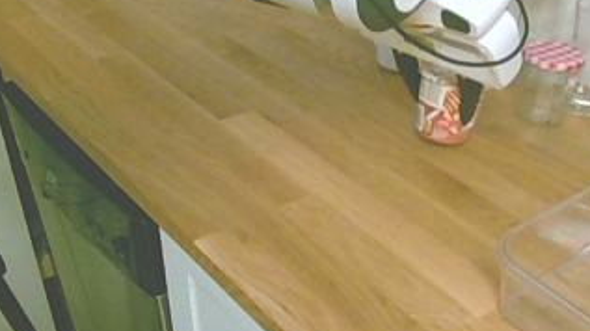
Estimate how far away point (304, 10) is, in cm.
63.4
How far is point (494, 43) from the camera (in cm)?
70.1
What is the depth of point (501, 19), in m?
0.707
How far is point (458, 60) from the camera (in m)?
0.757
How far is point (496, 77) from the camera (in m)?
0.738
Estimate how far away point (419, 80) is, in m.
0.860
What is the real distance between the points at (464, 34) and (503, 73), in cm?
6.1
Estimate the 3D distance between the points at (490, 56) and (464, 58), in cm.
4.4
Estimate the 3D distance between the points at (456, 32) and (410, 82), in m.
0.160
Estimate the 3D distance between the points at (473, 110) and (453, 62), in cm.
9.3
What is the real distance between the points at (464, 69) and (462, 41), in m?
0.036
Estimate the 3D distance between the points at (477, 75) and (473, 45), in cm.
3.8
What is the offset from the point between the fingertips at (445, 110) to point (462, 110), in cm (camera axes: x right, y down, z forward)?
1.7, 0.8, -4.2
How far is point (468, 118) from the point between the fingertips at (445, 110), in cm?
4.7
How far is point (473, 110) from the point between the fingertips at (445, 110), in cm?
4.7
